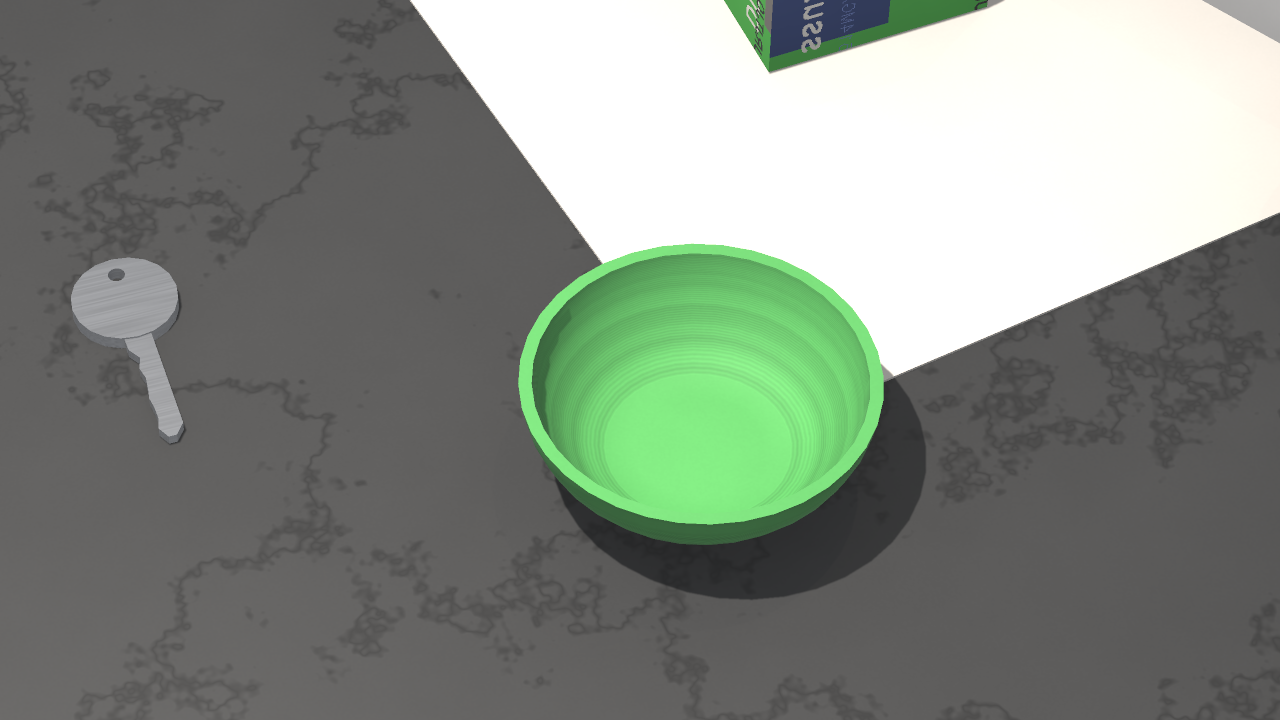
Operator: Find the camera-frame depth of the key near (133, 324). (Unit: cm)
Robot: I'd say 98.1 cm.
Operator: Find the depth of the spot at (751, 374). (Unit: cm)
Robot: I'd say 97.2 cm.
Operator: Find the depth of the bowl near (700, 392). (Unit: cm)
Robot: I'd say 97.0 cm.
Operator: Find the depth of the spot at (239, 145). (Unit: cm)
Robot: I'd say 102.3 cm.
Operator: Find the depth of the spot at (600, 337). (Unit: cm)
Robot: I'd say 96.7 cm.
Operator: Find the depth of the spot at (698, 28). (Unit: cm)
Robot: I'd say 105.1 cm.
